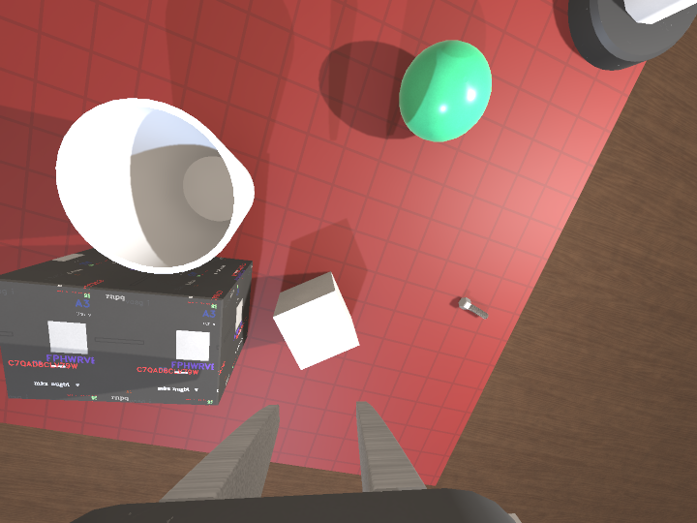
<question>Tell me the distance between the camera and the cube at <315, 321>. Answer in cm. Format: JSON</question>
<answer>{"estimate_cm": 19.9}</answer>
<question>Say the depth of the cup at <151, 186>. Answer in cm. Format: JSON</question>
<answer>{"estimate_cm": 17.2}</answer>
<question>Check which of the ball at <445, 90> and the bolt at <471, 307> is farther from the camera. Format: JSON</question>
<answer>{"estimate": "bolt"}</answer>
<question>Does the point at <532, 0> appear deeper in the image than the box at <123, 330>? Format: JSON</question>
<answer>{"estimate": true}</answer>
